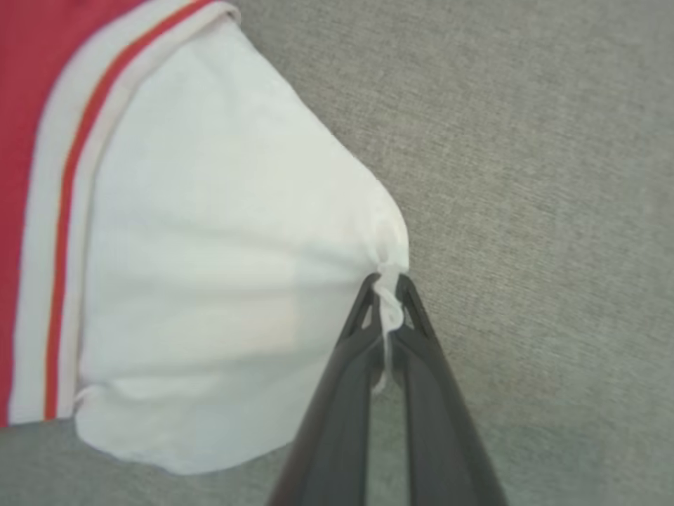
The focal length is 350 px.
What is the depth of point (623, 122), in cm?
13.3
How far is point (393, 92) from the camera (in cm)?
13.1
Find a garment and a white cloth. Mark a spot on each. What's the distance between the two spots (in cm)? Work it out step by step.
Garment: pixel (196, 227), depth ≈ 12.3 cm
White cloth: pixel (246, 229), depth ≈ 12.3 cm
Difference across the image ≈ 1.8 cm
Depth difference = 12.3 - 12.3 = 0.0 cm
Total distance = √(difference across the image² + depth difference²) = √(1.8² + 0.0²) = 1.8 cm
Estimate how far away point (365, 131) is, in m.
0.130
